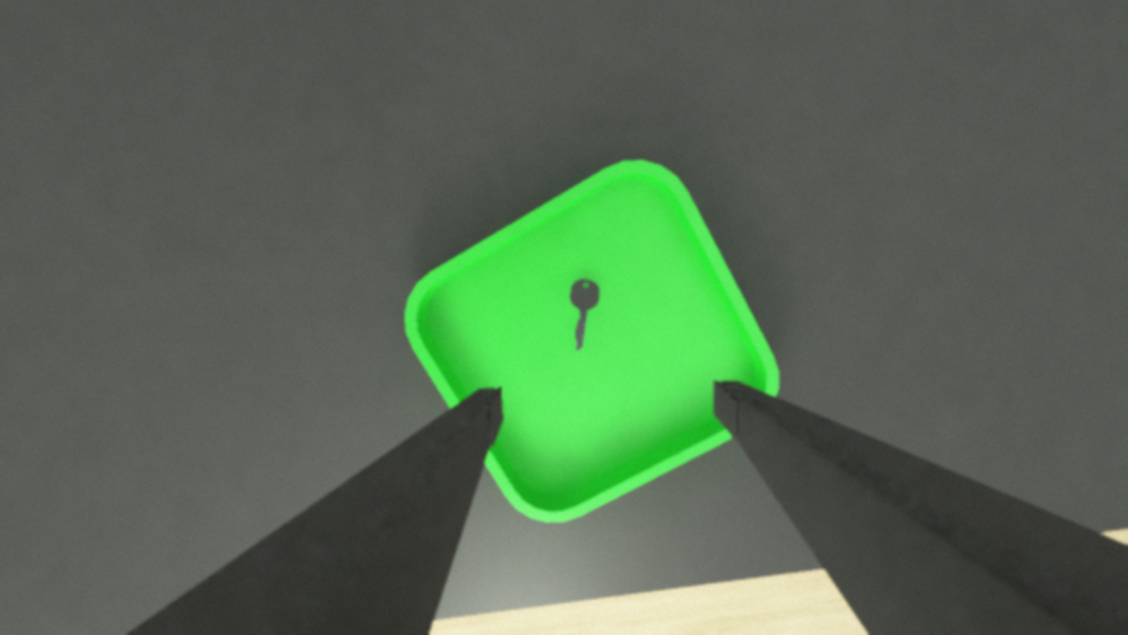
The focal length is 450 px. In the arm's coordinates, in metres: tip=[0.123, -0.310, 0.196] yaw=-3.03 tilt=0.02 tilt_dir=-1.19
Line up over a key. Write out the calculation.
Key: pixel (584, 306)
Going straight down, the gripper lands at: (590, 319)
Error right in the image ≈ -0.005 m
Error up in the image ≈ 0.011 m
Image right, in the arm's axes = (cos(yaw), sin(yaw)) = (cos(-3.03), sin(-3.03)) = (-0.994, -0.111)
Image up, in the arm's axes = (-sin(yaw), cos(yaw)) = (0.111, -0.994)
Move = error right * image right + error up * image up = -0.005 * (-0.994, -0.111) + 0.011 * (0.111, -0.994) = (0.006, -0.010) m
Goal = tip + move = (0.123, -0.310) + (0.006, -0.010) = (0.129, -0.320) m
Length of the move = sqrt(0.006^2 + (-0.010)^2) = 0.012 m
Lined up to begin with (within 0.02 m)? 0.012 < 0.02, so yes
